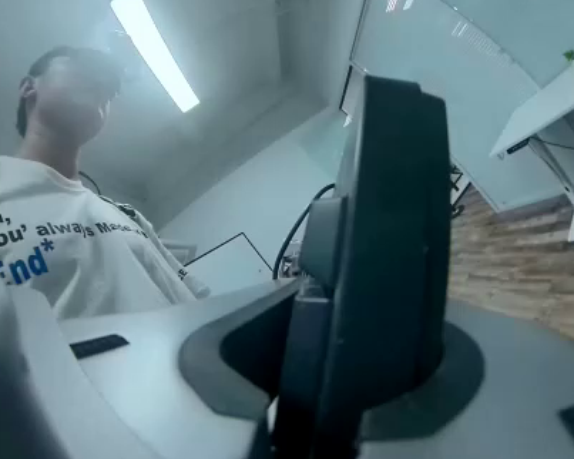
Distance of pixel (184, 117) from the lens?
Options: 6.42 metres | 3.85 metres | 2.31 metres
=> 2.31 metres
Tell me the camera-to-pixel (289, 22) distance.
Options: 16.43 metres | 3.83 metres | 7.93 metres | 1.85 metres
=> 1.85 metres
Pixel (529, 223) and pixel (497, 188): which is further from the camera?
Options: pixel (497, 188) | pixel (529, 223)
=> pixel (497, 188)
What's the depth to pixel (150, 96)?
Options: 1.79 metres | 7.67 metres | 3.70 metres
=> 1.79 metres
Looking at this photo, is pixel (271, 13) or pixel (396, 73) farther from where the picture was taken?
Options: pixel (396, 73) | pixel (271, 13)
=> pixel (271, 13)
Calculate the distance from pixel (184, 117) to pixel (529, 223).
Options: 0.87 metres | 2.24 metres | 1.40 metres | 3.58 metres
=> 3.58 metres
